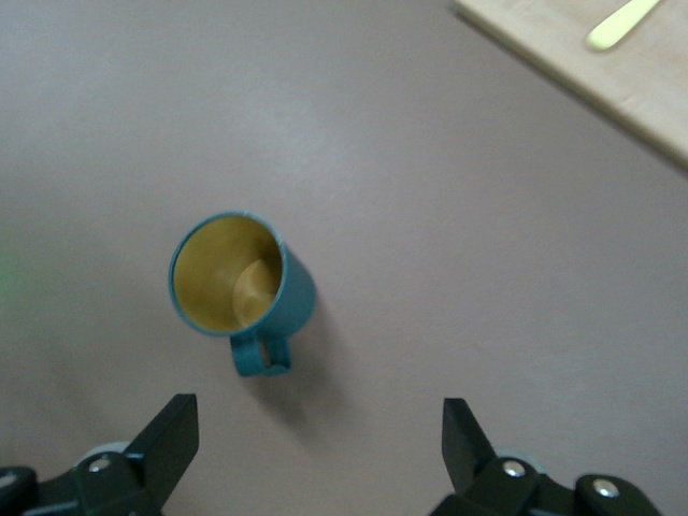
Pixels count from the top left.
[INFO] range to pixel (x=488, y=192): 0.355 m.
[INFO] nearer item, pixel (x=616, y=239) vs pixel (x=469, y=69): Pixel (x=616, y=239).
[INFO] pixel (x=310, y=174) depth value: 0.385 m.
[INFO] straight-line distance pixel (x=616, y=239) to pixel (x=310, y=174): 0.263 m.
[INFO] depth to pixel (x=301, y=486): 0.319 m.
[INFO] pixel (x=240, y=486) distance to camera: 0.325 m.
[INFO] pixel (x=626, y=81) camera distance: 0.350 m.
